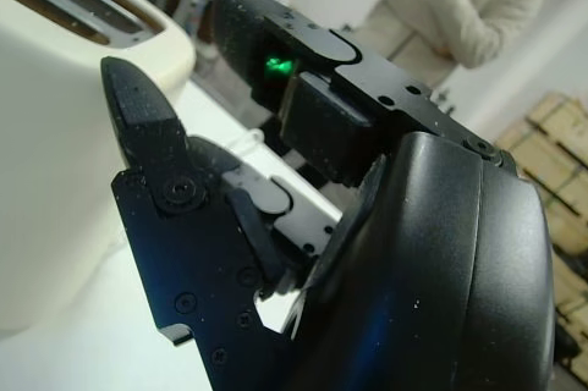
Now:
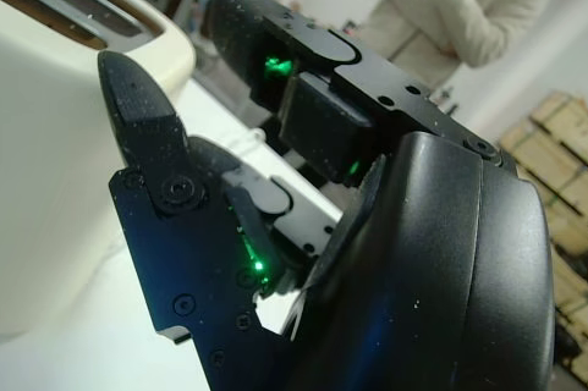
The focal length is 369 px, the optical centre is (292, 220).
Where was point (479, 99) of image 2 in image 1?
[476, 100]
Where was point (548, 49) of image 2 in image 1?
[543, 50]
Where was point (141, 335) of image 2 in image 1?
[143, 331]
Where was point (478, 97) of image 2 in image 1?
[474, 98]
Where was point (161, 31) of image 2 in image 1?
[162, 28]
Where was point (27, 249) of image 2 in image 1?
[30, 244]
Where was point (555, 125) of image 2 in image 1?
[552, 125]
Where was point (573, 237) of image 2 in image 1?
[571, 237]
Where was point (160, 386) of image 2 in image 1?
[162, 383]
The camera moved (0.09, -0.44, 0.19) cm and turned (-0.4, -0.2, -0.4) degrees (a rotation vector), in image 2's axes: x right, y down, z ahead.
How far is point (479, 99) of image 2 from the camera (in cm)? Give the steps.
Same point in image 1: (476, 100)
Lens distortion: small
Without the rotation = (476, 100) rotated by (0.4, 0.2, 0.4) degrees = (479, 98)
Shift in y = 98 − 99 = -1 px, too small to triangulate
Estimated depth ≈ 268.6 cm
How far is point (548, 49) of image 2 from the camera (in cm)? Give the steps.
Same point in image 1: (543, 50)
Lens distortion: small
Without the rotation = (543, 50) rotated by (0.4, 0.2, 0.4) degrees = (547, 48)
Shift in x = 547 − 548 = -1 px, too small to triangulate
Estimated depth ≈ 244.3 cm
